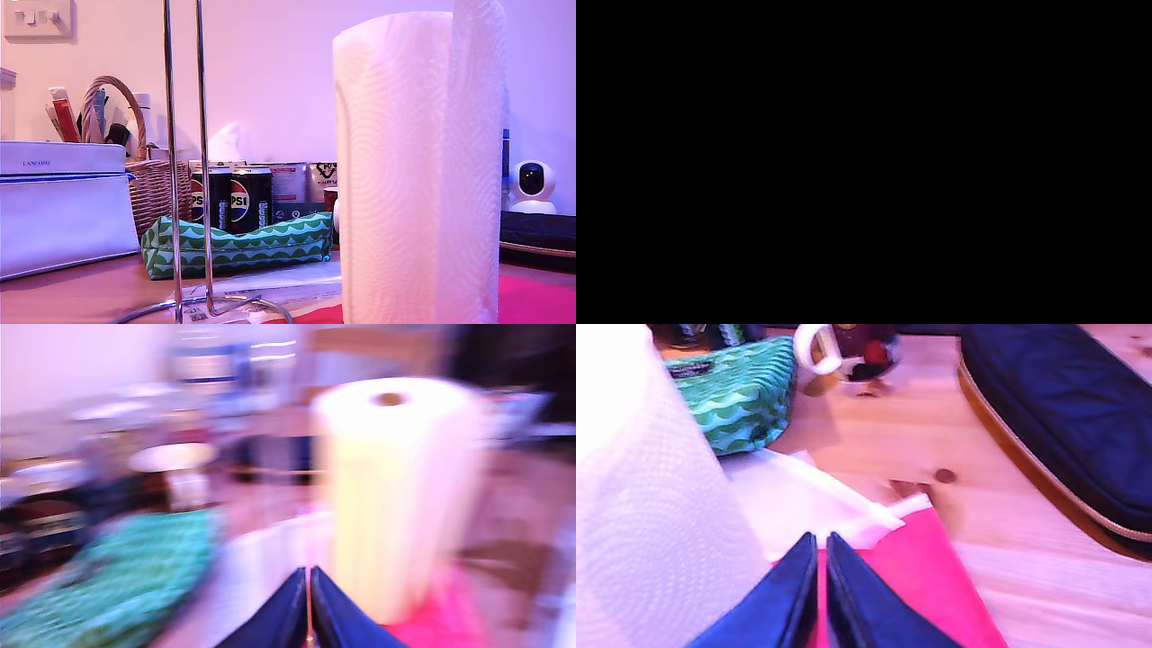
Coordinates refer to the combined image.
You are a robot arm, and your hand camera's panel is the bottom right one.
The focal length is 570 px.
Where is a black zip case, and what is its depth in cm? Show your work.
Location: (1081, 419)
Edges: (1039, 489), (1134, 374)
Apparent size = √((1134 - 1039)² + (489 - 374)²) = 149 px
Physical size ≈ 9.5 cm
Distance = focal length · physical size / apparent size = 570 · 9.5 / 149 = 36.3 cm
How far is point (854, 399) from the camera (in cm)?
49.6
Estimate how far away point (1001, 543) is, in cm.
35.4
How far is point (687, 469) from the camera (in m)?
0.204
